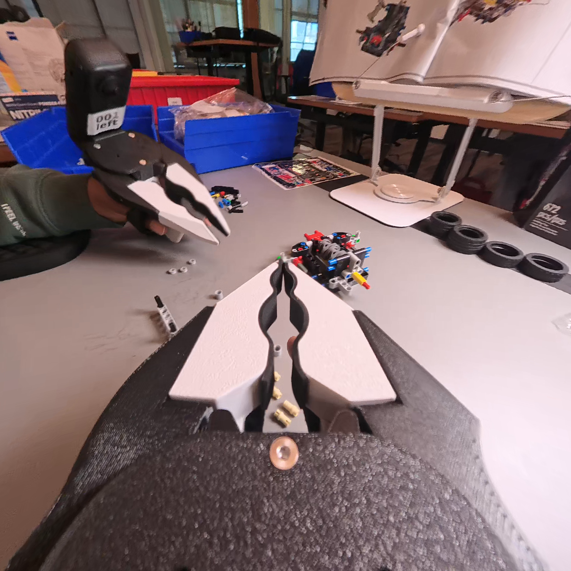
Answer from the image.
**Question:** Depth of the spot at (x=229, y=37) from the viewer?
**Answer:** Roughly 2559 millimetres

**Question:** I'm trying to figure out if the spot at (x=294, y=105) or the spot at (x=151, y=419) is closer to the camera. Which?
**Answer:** The spot at (x=151, y=419)

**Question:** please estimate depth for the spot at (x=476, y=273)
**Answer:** Roughly 295 millimetres

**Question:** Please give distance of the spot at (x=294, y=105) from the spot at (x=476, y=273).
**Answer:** Roughly 2665 millimetres

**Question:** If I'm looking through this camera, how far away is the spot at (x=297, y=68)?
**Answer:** Roughly 3499 millimetres

